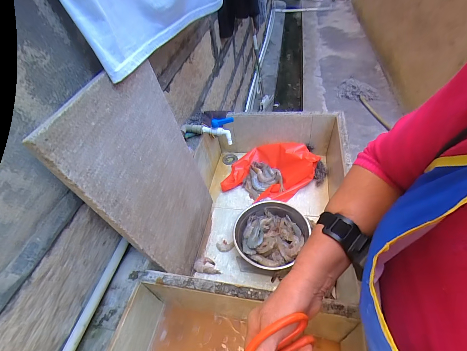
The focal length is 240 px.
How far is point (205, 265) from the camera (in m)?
0.735
